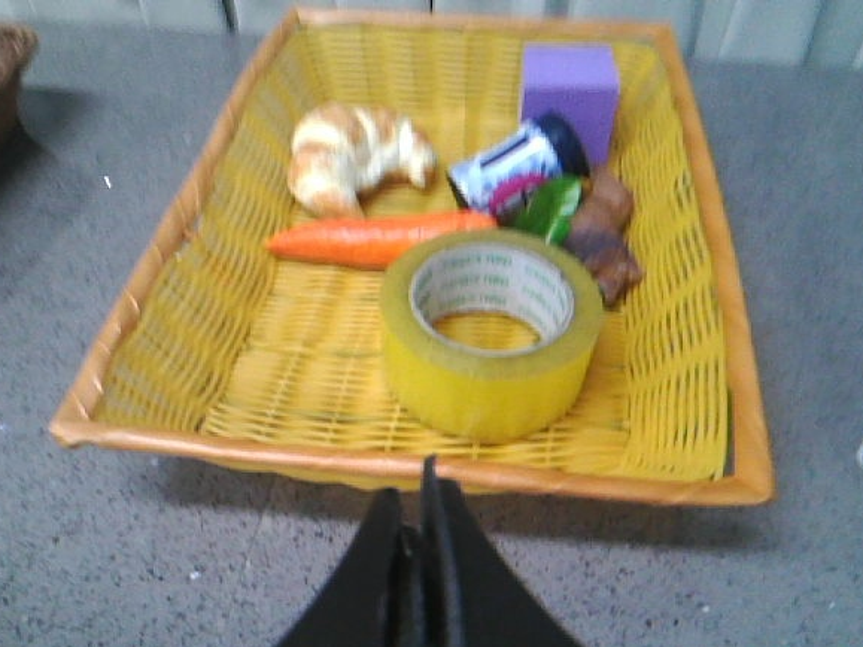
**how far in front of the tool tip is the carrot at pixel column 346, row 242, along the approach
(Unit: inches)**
12.9

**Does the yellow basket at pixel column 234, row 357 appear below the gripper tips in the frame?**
no

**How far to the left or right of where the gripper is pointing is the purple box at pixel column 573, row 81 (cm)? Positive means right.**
10.2

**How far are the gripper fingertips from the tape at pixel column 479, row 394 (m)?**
0.220

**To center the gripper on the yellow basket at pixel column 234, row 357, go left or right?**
left

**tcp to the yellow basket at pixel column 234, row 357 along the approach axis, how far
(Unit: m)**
0.267

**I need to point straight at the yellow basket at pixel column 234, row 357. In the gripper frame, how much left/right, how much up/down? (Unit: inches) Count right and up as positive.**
(-3.8, -3.0)

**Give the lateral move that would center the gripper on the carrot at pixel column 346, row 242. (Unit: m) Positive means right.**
-0.039

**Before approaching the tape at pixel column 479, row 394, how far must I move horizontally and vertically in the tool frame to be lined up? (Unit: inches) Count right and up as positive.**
(1.2, -2.7)

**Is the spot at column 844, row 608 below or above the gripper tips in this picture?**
below

